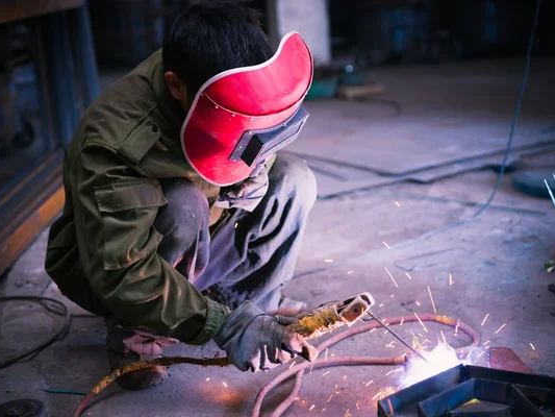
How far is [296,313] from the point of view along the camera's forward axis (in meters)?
2.58

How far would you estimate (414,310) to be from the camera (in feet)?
8.44

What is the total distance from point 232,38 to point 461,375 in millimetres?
1157

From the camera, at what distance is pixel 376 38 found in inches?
414

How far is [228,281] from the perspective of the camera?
2452mm

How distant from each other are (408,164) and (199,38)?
3046 millimetres

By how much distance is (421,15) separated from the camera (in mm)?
10285

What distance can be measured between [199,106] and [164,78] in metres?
0.26

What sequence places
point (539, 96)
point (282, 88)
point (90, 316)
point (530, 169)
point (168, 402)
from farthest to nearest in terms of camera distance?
point (539, 96), point (530, 169), point (90, 316), point (168, 402), point (282, 88)

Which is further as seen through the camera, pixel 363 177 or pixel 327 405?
pixel 363 177

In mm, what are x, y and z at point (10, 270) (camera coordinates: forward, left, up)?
(3224, 1347, -313)

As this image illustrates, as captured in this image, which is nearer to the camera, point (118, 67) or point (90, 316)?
point (90, 316)

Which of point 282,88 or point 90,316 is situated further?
point 90,316

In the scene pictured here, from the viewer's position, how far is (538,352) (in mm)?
2188

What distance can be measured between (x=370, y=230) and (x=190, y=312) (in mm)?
1856

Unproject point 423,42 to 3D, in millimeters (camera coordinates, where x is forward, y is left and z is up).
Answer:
(10237, -2358, 2686)

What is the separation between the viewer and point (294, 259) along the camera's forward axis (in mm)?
2470

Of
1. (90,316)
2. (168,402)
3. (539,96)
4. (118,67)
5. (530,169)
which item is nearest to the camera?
(168,402)

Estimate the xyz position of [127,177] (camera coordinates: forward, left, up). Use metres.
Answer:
(1.81, 0.43, 0.09)

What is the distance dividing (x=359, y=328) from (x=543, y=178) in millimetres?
2128

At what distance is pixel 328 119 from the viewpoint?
21.8 feet

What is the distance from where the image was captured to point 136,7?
439 inches

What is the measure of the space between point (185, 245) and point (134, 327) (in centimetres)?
39
